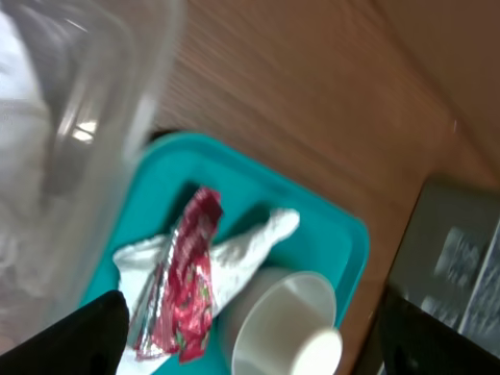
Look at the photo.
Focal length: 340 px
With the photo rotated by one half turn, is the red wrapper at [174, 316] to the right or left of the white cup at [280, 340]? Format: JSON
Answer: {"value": "right"}
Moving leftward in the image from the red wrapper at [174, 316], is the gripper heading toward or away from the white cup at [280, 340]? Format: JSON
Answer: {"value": "away from"}
